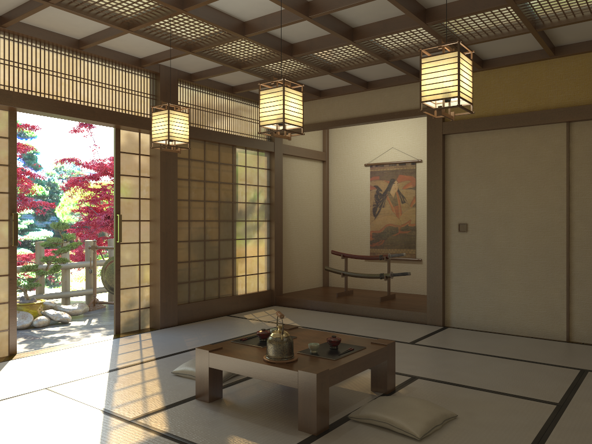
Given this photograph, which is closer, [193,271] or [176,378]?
[176,378]

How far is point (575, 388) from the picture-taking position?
372 centimetres

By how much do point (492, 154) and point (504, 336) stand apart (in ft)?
6.46

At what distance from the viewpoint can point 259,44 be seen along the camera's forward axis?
4.89 metres

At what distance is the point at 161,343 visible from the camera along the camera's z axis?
5.10 metres

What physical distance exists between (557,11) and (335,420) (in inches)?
146

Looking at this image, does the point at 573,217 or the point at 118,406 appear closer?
the point at 118,406

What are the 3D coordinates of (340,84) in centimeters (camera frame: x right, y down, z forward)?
(58, -178, 666)

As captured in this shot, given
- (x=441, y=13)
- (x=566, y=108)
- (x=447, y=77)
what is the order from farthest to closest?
(x=566, y=108), (x=441, y=13), (x=447, y=77)

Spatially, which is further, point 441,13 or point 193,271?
point 193,271

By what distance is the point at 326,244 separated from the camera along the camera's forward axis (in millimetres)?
8523

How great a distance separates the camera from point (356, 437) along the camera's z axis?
9.42 ft

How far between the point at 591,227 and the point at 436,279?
1.68 metres

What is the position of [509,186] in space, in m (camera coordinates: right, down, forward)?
(2.31, -0.39, 5.56)

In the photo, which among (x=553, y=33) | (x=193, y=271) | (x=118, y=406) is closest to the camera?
(x=118, y=406)

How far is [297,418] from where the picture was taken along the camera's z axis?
3150 millimetres

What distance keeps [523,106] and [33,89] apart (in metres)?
4.91

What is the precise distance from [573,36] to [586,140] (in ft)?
3.34

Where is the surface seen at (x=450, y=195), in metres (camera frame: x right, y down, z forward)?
(1.79, -0.31, 5.95)

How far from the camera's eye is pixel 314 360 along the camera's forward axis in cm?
321

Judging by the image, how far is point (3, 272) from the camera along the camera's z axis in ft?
15.2

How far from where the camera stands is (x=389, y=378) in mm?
3618

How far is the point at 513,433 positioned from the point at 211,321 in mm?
3984
